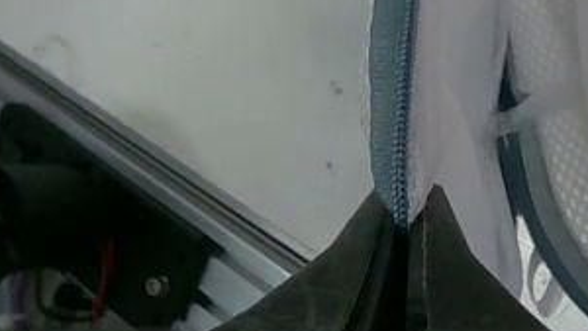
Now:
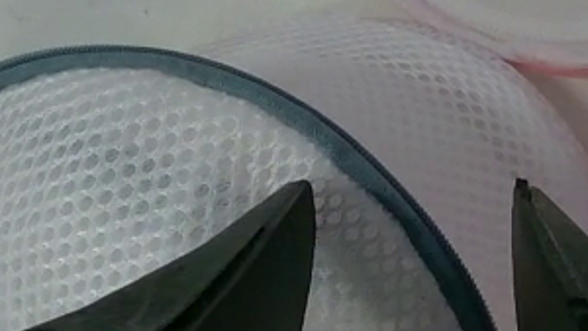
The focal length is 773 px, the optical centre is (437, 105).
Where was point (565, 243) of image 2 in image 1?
on the gripper
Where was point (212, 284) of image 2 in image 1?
on the gripper
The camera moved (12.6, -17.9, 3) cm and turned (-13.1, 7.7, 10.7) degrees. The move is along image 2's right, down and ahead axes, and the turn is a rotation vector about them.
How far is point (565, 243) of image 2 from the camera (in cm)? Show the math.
Match in image 1: it moves with the camera, so can't triangulate
Depth by eye ≈ 10.8 cm
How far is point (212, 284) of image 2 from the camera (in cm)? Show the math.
Match in image 1: it moves with the camera, so can't triangulate
Depth by eye ≈ 9.3 cm
